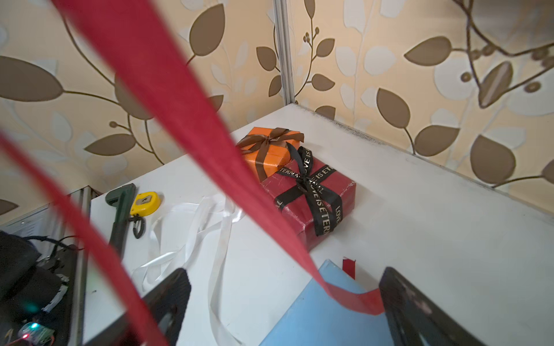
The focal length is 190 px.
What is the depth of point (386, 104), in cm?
50.5
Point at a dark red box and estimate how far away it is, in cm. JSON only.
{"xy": [297, 214], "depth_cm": 31.8}
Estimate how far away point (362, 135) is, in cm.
58.2
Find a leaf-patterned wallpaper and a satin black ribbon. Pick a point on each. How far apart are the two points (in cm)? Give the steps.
Leaf-patterned wallpaper: pixel (72, 116), depth ~ 50.8 cm
Satin black ribbon: pixel (327, 218), depth ~ 29.3 cm
Offset in the image plane ~ 65.1 cm
Depth offset = 50.8 - 29.3 = 21.5 cm
Distance = sqrt(offset in the image plane**2 + depth offset**2) = sqrt(65.1**2 + 21.5**2) = 68.6 cm
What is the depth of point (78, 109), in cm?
51.0
